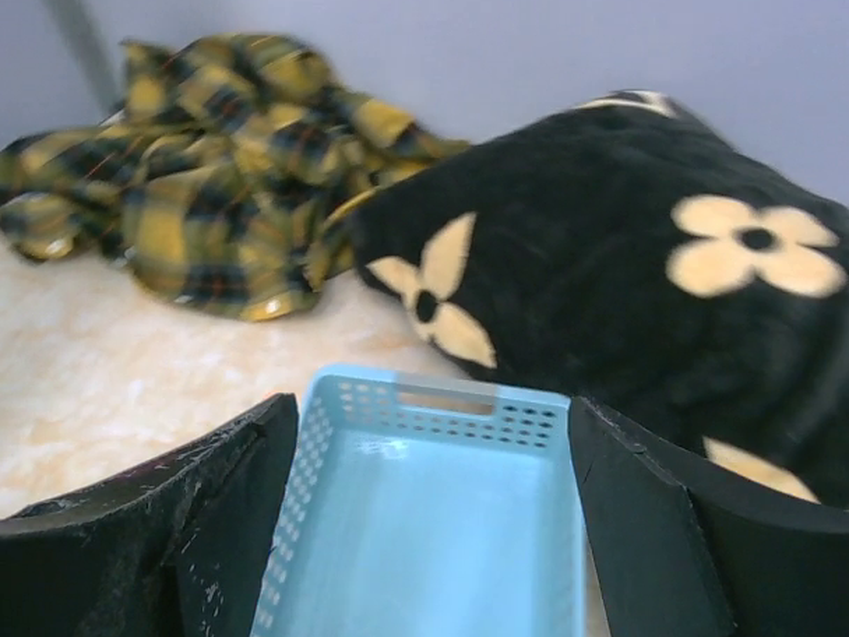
the light-blue basket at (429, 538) depth along approach from the jaw tips ... 7 cm
L/R offset from the gripper to the light-blue basket ... 1 cm to the left
